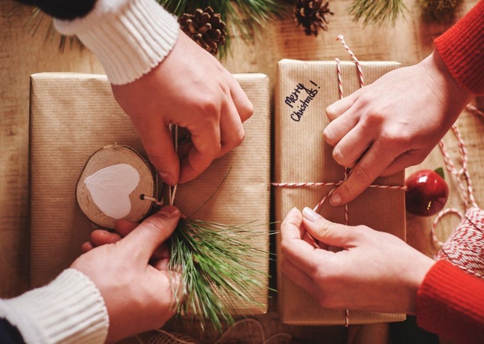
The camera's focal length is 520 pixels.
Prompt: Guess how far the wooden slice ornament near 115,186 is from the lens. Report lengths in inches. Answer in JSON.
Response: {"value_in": 20.6}

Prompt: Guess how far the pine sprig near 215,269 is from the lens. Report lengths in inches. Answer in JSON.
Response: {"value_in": 20.3}

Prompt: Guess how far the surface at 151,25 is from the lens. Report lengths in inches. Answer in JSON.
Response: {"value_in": 17.9}

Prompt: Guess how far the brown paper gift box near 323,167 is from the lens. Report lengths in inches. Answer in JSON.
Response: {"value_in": 22.2}

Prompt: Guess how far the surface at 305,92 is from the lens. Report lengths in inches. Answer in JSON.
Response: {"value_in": 22.2}

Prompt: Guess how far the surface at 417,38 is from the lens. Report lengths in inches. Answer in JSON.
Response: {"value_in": 26.2}

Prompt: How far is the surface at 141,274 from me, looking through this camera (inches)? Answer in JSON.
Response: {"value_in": 19.3}

